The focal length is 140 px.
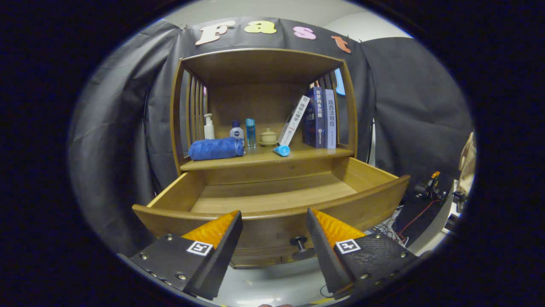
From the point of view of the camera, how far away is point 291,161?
14.44 inches

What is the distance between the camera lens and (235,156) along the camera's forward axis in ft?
1.35

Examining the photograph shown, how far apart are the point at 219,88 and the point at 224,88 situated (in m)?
0.03

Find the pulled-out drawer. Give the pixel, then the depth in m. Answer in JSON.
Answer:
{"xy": [272, 195], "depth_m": 0.389}

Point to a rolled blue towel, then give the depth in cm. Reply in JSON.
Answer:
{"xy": [216, 148], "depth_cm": 37.9}

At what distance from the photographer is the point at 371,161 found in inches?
40.97

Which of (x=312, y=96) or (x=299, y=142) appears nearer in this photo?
(x=312, y=96)

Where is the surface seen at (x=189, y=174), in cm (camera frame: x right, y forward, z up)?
(-24.1, 33.1, -4.9)

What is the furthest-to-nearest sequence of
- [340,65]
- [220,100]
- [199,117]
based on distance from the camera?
1. [220,100]
2. [199,117]
3. [340,65]

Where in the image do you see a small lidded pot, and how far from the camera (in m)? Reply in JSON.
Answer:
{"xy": [268, 137], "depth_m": 0.585}

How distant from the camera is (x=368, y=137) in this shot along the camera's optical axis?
946 millimetres

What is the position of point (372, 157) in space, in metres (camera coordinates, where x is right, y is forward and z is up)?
(0.856, 1.031, 0.016)

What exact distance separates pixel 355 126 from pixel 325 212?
0.35 meters

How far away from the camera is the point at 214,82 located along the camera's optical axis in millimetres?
510

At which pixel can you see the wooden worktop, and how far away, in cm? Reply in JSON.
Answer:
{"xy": [298, 154], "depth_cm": 40.2}

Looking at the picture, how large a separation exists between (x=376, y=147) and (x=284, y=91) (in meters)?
0.92

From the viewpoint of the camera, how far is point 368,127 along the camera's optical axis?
36.14 inches

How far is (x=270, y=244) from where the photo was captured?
17.6 centimetres

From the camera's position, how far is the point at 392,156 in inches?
33.86

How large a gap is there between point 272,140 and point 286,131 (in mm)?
92
